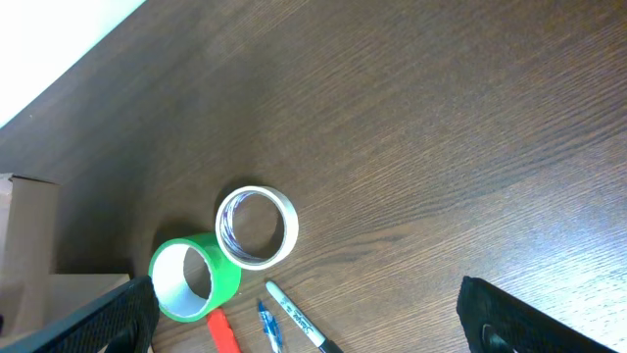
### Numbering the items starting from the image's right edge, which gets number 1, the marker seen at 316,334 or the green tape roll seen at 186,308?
the marker

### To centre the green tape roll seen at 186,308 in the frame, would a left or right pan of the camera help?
left

